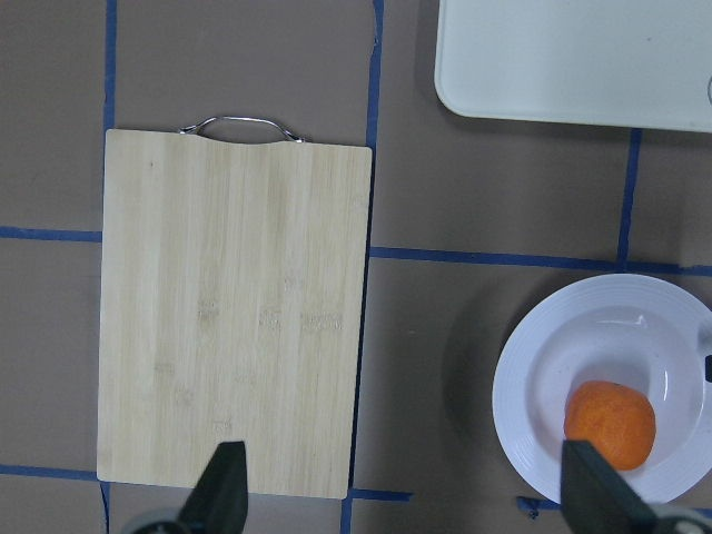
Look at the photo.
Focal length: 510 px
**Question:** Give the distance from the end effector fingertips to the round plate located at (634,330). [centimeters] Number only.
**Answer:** 40.0

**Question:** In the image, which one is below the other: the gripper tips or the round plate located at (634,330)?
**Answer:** the gripper tips

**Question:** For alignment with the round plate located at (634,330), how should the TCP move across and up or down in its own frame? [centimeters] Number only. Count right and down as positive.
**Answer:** [24.4, 3.4]

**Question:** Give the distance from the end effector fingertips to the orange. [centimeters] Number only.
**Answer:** 34.4

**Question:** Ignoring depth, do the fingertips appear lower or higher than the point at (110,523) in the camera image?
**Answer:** higher

